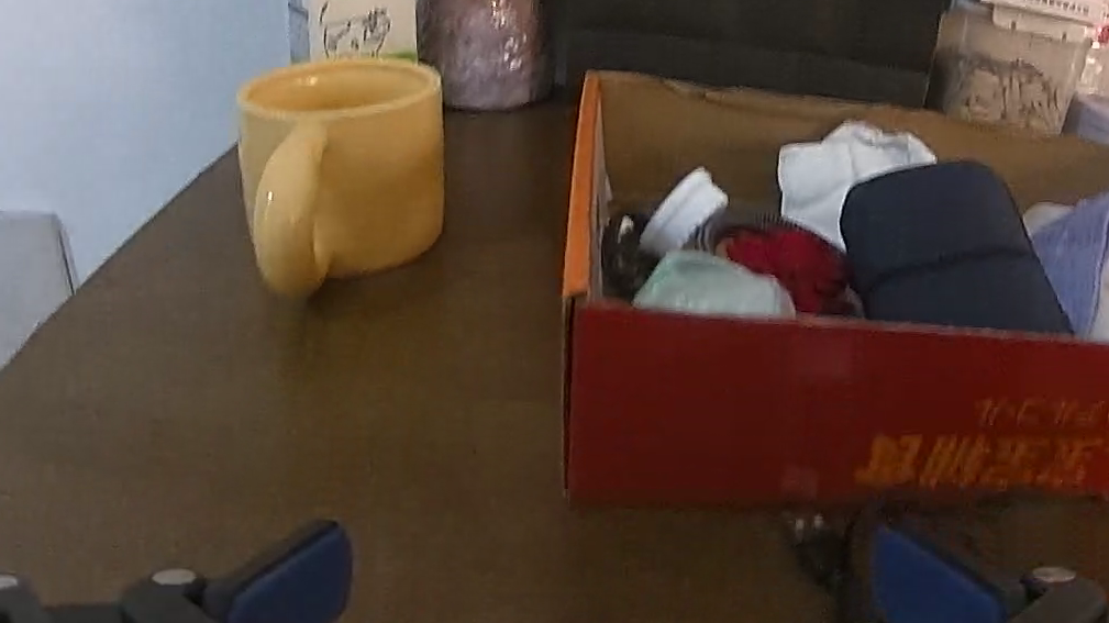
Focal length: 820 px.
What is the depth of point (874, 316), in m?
0.283
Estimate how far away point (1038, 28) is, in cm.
49.1
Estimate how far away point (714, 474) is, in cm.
23.6
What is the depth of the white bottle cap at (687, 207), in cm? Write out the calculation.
Actual size ≈ 3.8 cm
Edges: (645, 247), (713, 183)
Apparent size = √((713 − 645)² + (247 − 183)²) = 93 px
Depth = focal length × actual size ÷ apparent size = 820 × 3.8 ÷ 93 = 33.5 cm
